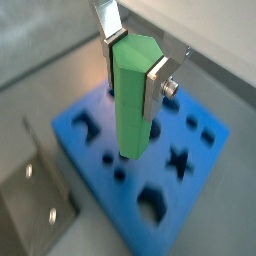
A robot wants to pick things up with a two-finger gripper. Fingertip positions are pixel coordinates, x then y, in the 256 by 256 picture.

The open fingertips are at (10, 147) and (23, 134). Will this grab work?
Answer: No

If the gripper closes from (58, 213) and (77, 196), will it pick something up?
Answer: No

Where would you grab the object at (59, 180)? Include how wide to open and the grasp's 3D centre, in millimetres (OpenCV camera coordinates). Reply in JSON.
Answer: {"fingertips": [[41, 174], [57, 158]], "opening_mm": 30, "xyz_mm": [-121, 46, 250]}

